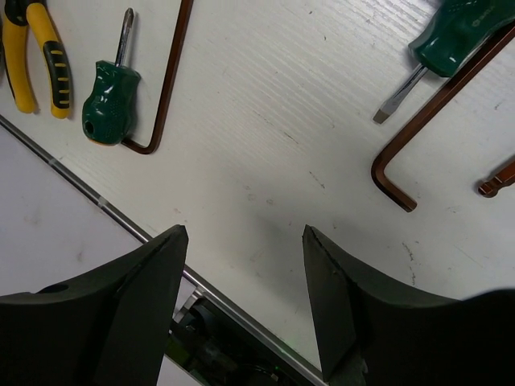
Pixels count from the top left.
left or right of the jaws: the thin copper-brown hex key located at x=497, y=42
Right.
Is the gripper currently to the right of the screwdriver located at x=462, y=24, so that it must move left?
Nope.
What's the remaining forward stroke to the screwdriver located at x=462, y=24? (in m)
0.070 metres.
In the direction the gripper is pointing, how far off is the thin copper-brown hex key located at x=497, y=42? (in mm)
79 millimetres.
